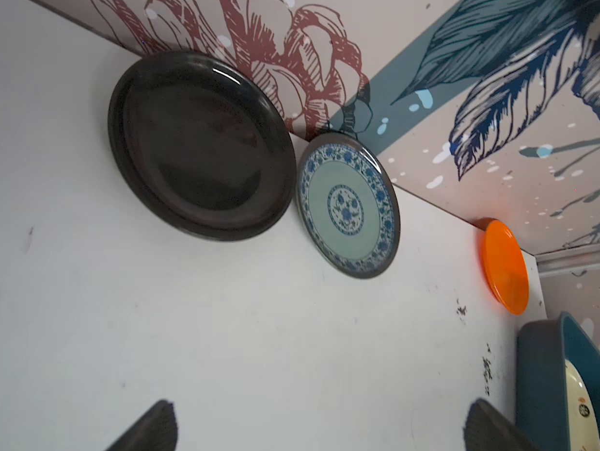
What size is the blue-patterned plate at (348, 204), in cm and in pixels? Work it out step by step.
Physical span: about 15.1 cm
Edge pixels: (316, 137), (380, 272)
Span in the image = sqrt((380 - 316)^2 + (272 - 137)^2) = 149 px
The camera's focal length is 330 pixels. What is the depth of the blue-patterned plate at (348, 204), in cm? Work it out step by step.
Depth = focal length * physical span / span in the image = 330 * 15.1 / 149 = 33.4 cm
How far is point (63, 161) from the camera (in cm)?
20.6
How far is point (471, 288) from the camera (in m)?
0.500
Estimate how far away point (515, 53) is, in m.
0.284
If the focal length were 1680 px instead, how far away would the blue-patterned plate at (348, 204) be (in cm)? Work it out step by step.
Depth = focal length * physical span / span in the image = 1680 * 15.1 / 149 = 170.3 cm
